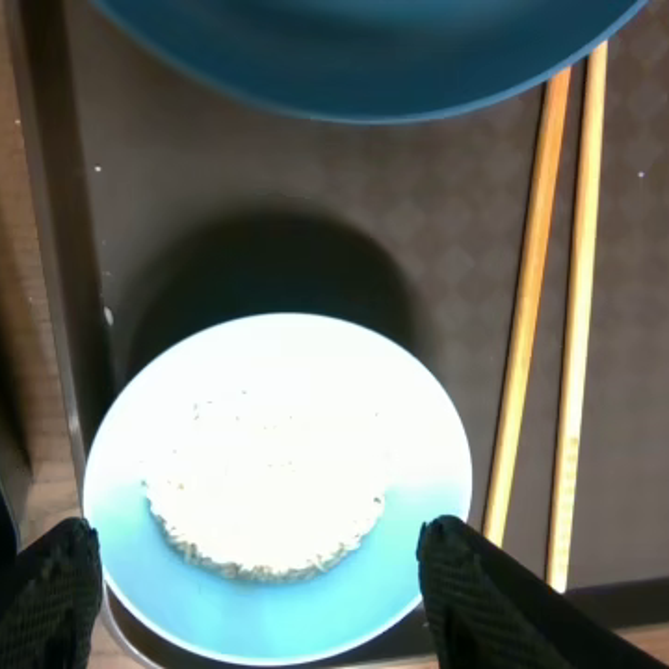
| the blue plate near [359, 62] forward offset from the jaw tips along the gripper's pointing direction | 13.5 centimetres |
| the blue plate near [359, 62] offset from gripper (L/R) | Right: 3.3 centimetres |
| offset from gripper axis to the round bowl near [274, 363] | Right: 0.7 centimetres, then down: 2.9 centimetres |
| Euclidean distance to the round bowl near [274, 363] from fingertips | 11.7 centimetres |
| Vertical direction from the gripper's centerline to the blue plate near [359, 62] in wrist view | Up |
